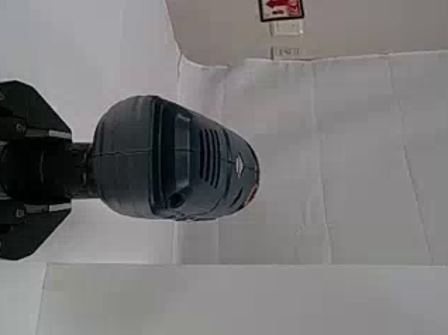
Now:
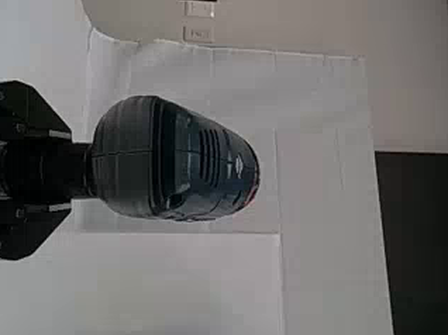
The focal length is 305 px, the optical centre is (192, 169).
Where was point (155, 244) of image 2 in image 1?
[345, 282]
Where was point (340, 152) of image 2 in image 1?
out of view
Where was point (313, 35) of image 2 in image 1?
[427, 35]
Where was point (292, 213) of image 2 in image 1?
[445, 248]
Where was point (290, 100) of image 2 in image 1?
[417, 107]
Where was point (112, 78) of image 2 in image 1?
[202, 103]
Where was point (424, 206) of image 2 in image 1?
out of view
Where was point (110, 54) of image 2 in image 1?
[200, 77]
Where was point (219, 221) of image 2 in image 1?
[342, 260]
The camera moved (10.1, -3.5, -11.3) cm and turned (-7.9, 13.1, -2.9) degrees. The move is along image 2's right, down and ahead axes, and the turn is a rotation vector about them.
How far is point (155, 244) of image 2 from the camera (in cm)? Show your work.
In image 1: (345, 282)
Lens distortion: small
Corrected for the turn = (345, 282) rotated by (7.9, -13.1, 2.9) degrees = (257, 234)
Parallax in x = 257 - 155 = 102 px
Pixels from centre = 257 - 192 = 65 px
Depth = (focal length * move right - pixels from centre * move ahead) / parallax = (305 * 10.1 - 65 * (-11.3)) / 102 = (3080.5 - (-734.5)) / 102 = 3815 / 102 = 37.4 cm
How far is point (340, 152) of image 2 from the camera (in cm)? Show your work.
In image 1: out of view, so can't triangulate
Estimated depth ≈ 106.4 cm
